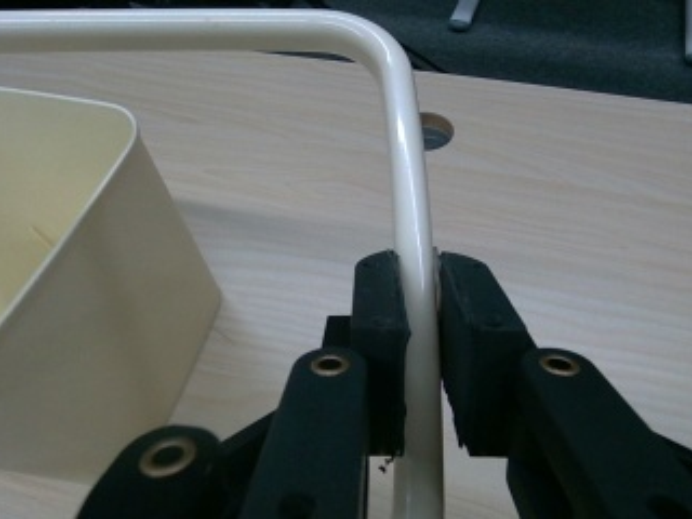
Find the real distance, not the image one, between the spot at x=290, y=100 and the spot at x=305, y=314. about 22.9 centimetres
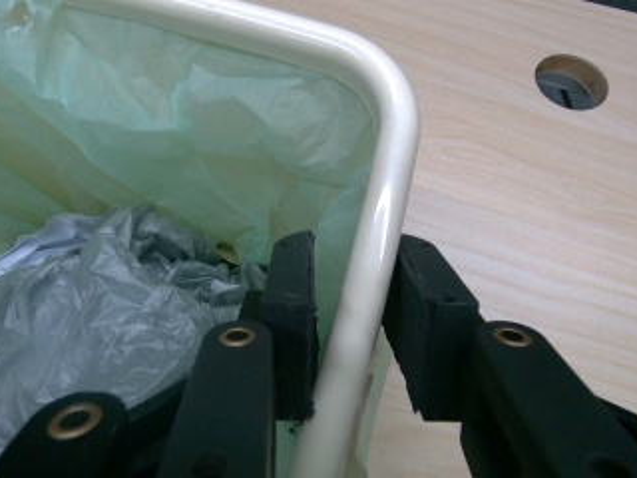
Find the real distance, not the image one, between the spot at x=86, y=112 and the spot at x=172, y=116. about 2.7 centimetres
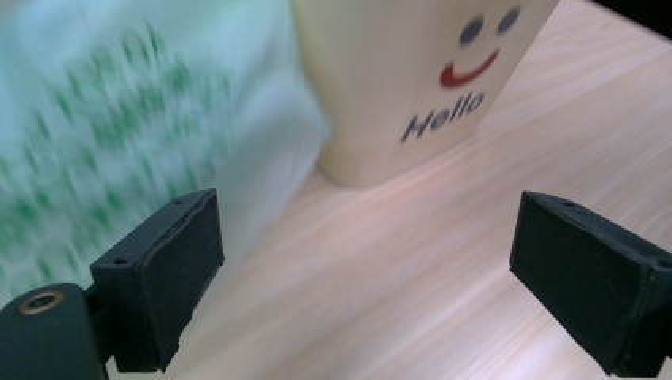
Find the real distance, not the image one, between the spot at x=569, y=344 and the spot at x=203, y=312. about 20.0 centimetres
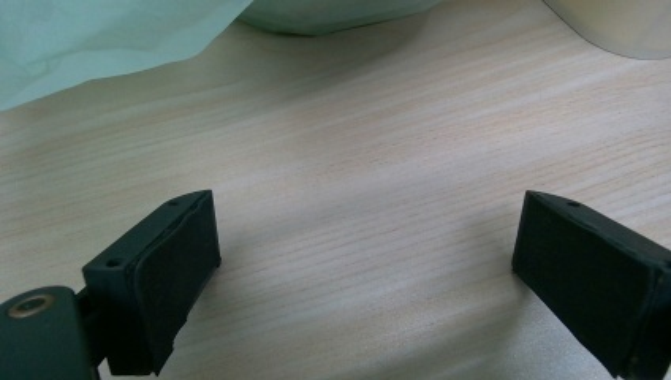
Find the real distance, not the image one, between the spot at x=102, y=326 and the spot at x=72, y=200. about 7.2 centimetres
